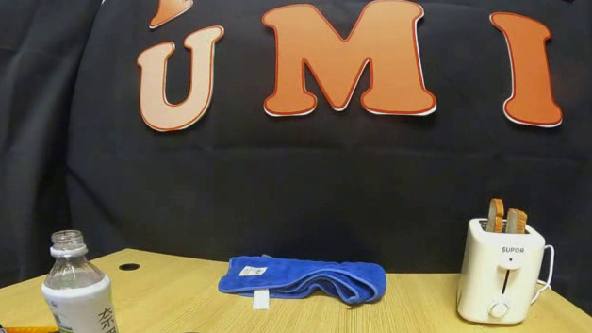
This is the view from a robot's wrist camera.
Which is more close to camera, the spot at pixel (315, 12) or the spot at pixel (180, 311)? Answer: The nearer one is the spot at pixel (180, 311).
Measure the straight-line distance from the spot at pixel (303, 159) to the spot at pixel (167, 304). Answer in m. Answer: Just about 0.425 m.
Depth-wise, the spot at pixel (167, 304) or the spot at pixel (465, 172): which comes first? Answer: The spot at pixel (167, 304) is in front.
Would the spot at pixel (303, 159) be more than 0.3 m from the camera in this shot? Return a boolean. Answer: true
